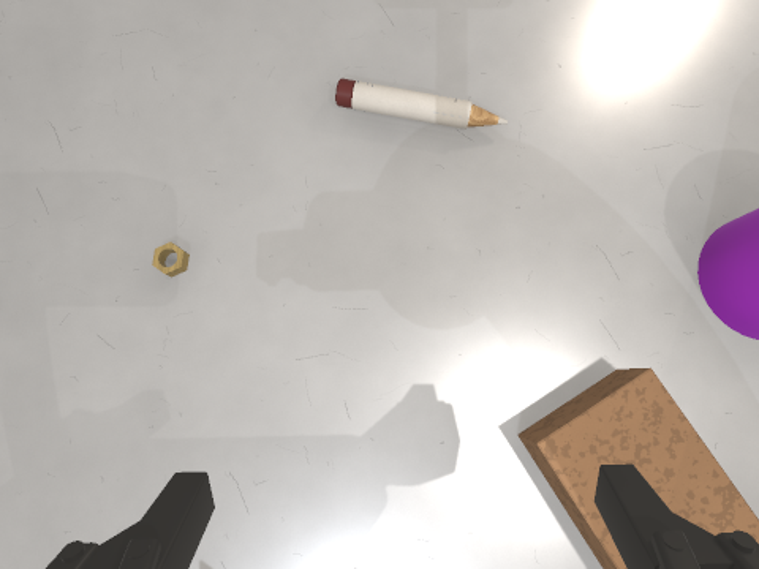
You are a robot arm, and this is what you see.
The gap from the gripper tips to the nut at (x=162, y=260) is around 20.2 centimetres.
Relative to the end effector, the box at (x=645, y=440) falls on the right.
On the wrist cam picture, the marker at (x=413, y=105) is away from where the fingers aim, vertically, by 9.6 centimetres up.
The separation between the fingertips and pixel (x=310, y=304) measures 15.0 centimetres.
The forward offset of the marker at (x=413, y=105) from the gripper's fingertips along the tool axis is 19.0 centimetres.
